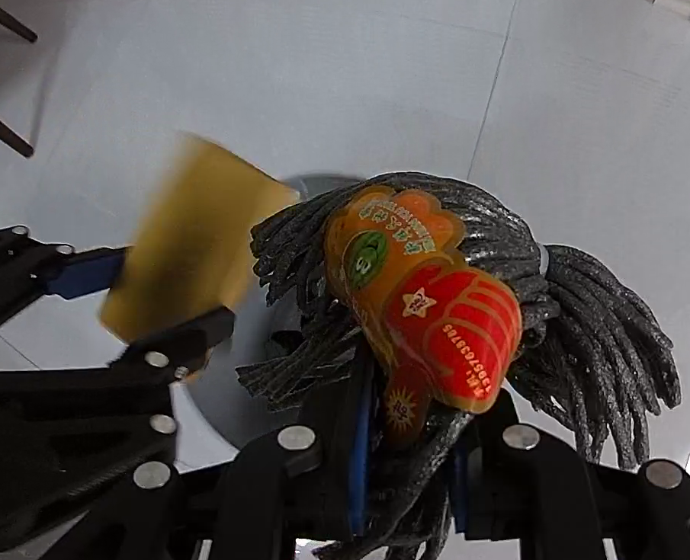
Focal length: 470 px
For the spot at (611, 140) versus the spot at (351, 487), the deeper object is the spot at (611, 140).
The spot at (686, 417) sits 46.1 centimetres from the camera.
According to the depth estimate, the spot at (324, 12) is 71.6 centimetres from the camera.
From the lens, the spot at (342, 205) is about 12.7 centimetres away.
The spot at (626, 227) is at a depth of 53.4 centimetres.
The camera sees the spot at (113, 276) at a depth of 18.6 centimetres.
